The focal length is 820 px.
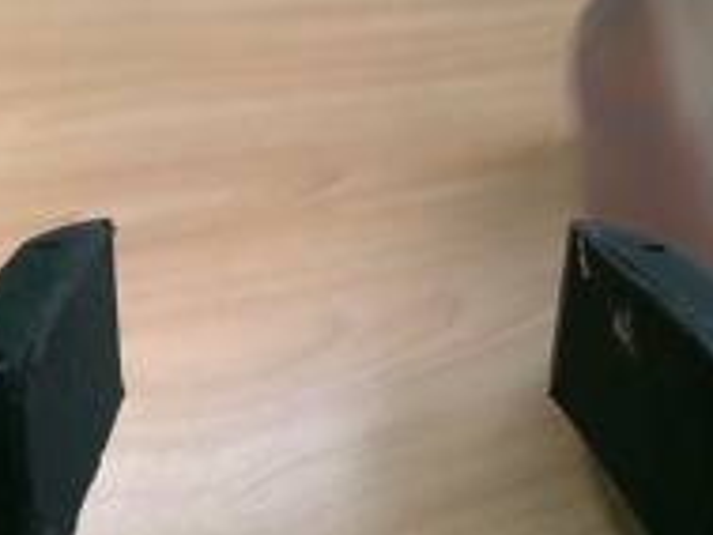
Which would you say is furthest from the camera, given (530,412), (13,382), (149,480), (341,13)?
(341,13)

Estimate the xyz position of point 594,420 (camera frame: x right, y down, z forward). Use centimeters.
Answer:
(2.6, 1.7, 9.7)

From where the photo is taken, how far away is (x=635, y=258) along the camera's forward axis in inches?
3.68

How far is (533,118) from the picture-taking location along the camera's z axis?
1.146 ft

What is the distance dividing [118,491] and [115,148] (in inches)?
4.97

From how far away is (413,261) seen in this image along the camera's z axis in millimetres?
287

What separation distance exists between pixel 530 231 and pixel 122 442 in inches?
6.56

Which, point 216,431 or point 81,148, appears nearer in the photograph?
point 216,431

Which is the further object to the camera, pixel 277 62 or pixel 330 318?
pixel 277 62

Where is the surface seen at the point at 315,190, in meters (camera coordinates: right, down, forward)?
(-0.016, -0.028, 0.296)

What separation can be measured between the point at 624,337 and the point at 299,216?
8.02 inches

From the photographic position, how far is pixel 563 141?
1.134ft

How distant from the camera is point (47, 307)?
0.250 ft

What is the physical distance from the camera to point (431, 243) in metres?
0.29

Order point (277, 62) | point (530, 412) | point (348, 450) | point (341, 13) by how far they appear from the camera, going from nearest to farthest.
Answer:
point (348, 450) < point (530, 412) < point (277, 62) < point (341, 13)

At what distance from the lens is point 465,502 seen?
240 mm

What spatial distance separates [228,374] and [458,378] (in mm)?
73

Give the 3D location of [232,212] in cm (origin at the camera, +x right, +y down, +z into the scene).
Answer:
(-4.4, -1.9, 28.0)

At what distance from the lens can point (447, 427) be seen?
0.829 feet

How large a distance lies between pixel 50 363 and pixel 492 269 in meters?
0.23

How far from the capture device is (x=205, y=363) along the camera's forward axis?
244 mm

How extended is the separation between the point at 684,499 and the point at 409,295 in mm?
199

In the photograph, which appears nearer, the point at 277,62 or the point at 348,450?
the point at 348,450
